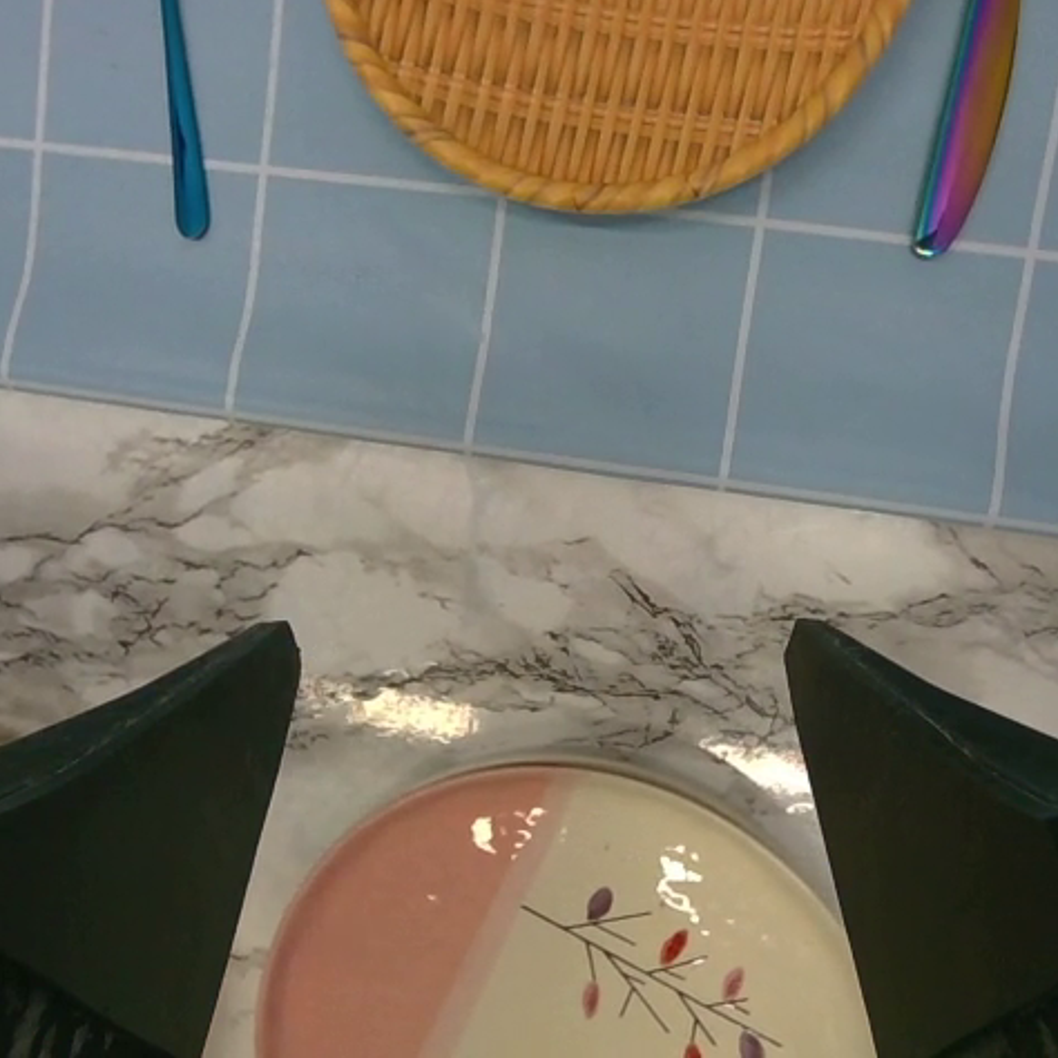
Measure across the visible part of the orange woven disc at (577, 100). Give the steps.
True span ~ 13.6 cm
Endpoints: (376, 100), (847, 100)
Apparent span = 847 - 376 = 471 px
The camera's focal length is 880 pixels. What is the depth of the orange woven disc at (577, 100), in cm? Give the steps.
Distance from the camera = focal length * true span / apparent span = 880 * 13.6 / 471 = 25.4 cm
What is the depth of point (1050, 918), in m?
0.067
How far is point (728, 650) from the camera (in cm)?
28.9
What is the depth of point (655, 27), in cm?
26.1
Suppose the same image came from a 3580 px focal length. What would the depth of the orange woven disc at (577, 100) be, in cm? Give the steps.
Distance from the camera = focal length * true span / apparent span = 3580 * 13.6 / 471 = 103.4 cm
